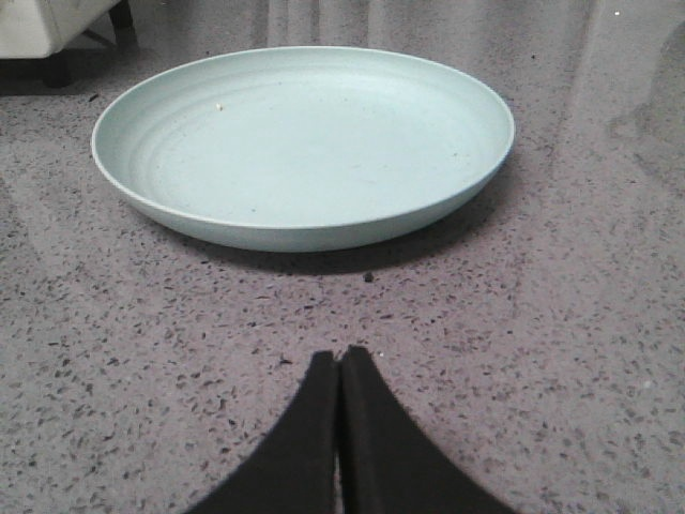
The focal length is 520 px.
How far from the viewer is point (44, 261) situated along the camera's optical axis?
21.2 centimetres

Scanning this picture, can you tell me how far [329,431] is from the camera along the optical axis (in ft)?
0.265

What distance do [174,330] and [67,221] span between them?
9.2 cm

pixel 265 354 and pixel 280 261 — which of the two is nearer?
pixel 265 354

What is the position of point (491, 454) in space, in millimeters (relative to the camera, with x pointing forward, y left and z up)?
(145, -40, -57)

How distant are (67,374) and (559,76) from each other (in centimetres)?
35.3

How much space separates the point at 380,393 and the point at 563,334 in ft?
0.363

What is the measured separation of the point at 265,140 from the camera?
28.7 centimetres

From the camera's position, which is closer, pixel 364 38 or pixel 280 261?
pixel 280 261

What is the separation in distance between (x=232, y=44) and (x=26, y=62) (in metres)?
0.152

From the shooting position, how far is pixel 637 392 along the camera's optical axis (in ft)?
0.526

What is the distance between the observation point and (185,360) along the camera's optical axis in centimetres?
17.1

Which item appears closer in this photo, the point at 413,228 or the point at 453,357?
the point at 453,357

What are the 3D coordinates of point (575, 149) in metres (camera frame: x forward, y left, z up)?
(0.285, -0.124, 0.052)

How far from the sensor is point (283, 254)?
0.214m

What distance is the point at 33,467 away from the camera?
14.2cm

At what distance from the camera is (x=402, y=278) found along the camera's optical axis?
20.2 centimetres
